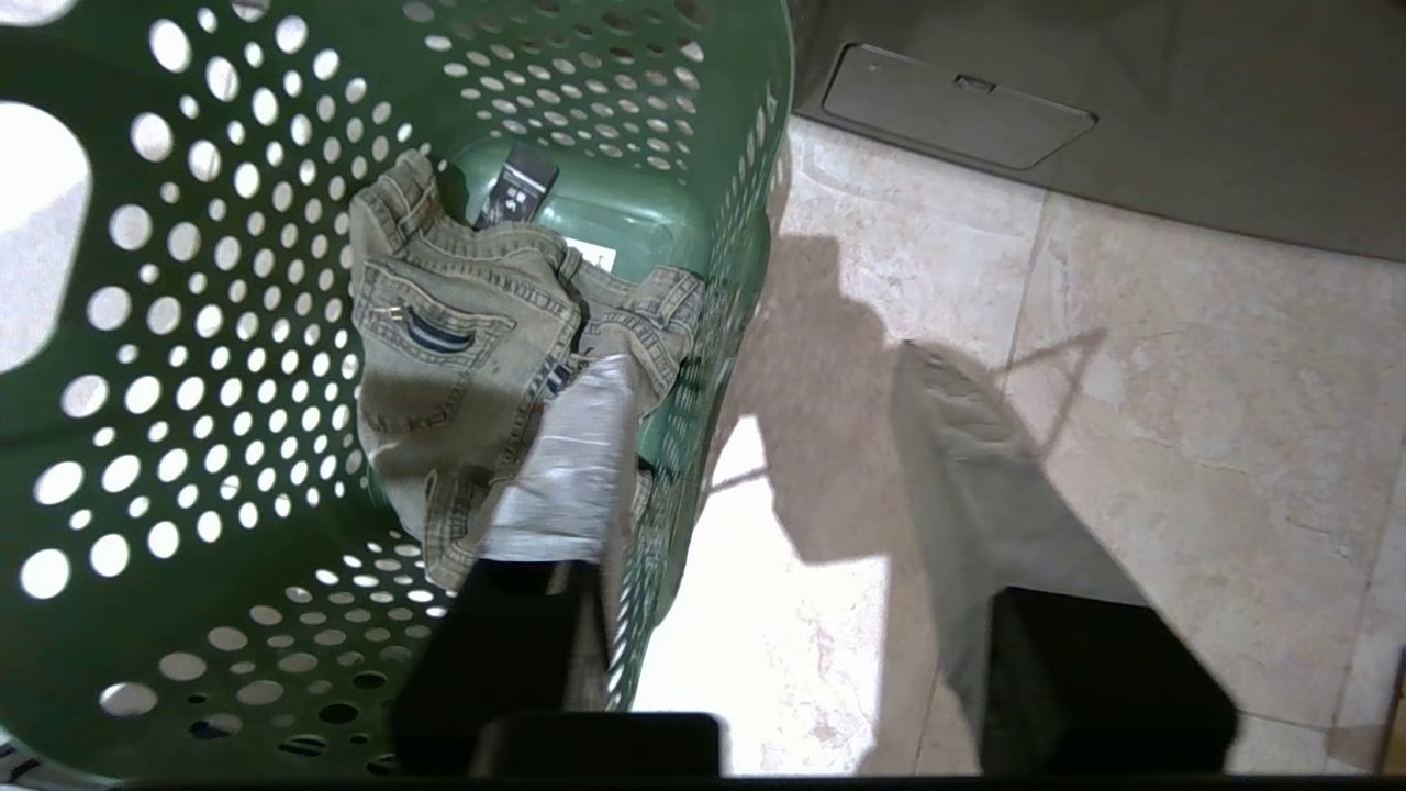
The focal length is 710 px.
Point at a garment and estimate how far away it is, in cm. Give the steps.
Pixel: (486, 314)
Opposite edges: (408, 530), (542, 228)
Size in pixels = √((542 − 408)² + (530 − 228)²) = 330 px
True size ≈ 25.3 cm
Depth = focal length × true size ÷ size in pixels = 710 × 25.3 ÷ 330 = 54.4 cm
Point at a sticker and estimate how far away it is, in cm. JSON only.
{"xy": [598, 254], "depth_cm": 57.4}
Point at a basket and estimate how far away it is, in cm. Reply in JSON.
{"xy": [222, 608], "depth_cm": 37.6}
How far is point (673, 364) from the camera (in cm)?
48.5
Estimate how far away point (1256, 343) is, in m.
0.585
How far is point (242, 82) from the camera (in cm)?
35.1
